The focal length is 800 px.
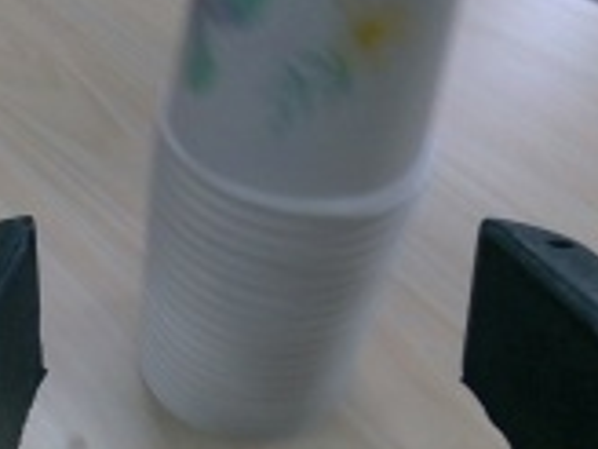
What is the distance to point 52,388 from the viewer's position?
252 mm

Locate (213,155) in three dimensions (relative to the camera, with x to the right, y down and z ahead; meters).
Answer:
(-0.021, -0.016, 0.186)

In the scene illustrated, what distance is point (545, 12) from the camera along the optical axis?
1.699 feet

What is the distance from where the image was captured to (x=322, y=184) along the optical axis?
185mm

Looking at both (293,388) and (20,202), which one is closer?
(293,388)

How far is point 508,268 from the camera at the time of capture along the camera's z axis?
0.096m

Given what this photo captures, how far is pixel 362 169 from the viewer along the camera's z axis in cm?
18.6

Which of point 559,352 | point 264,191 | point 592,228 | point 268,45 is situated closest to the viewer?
point 559,352

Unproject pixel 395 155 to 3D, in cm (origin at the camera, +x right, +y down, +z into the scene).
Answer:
(2.2, -1.6, 19.0)

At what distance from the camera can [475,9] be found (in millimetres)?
508

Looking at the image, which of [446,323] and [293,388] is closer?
[293,388]

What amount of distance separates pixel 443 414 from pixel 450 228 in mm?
97

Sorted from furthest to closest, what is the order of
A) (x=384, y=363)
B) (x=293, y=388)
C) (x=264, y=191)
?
(x=384, y=363) > (x=293, y=388) > (x=264, y=191)

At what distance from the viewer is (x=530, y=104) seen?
43.4cm

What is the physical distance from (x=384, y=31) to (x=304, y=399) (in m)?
0.123

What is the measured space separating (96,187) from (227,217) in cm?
15.1

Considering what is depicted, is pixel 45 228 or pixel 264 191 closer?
pixel 264 191

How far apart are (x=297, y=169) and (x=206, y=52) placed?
3.3 centimetres

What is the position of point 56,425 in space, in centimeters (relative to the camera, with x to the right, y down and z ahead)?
(-7.7, 6.4, 24.2)

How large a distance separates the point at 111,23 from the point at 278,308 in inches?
10.65

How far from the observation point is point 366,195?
7.54 inches

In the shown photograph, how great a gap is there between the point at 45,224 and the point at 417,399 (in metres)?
0.155

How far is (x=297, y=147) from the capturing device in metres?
0.179
